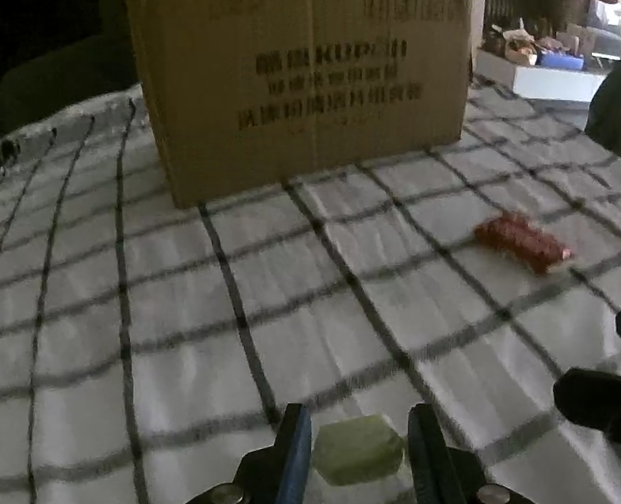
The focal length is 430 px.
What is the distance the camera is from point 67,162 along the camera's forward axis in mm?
402

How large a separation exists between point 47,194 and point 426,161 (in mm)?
338

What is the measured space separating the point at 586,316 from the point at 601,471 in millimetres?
85

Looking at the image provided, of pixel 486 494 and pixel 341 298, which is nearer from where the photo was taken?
pixel 486 494

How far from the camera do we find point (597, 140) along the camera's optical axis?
428 mm

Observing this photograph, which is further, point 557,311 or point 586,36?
point 586,36

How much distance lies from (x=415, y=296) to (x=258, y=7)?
0.602 feet

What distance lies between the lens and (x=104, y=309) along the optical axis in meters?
0.21

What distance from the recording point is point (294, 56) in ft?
0.79

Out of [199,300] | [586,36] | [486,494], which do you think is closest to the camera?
[486,494]

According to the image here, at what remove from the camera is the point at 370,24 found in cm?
24.2

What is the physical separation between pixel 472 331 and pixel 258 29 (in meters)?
0.20

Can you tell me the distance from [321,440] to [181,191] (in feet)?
0.67

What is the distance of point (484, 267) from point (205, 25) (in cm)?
20.4

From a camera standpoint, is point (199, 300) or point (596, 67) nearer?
point (199, 300)

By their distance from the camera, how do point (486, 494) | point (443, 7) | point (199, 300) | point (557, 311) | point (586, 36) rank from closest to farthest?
point (486, 494)
point (557, 311)
point (199, 300)
point (443, 7)
point (586, 36)

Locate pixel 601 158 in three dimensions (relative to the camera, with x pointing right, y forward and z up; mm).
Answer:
(251, 306, 93)

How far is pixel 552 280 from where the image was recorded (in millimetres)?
199

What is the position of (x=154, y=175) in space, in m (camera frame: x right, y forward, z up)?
(-0.129, 0.333, 0.066)

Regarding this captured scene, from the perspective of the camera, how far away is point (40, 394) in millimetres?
172

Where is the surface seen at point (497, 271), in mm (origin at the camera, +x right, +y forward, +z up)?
(98, 208, -9)

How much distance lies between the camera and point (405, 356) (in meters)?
0.17

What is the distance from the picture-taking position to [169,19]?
0.661ft
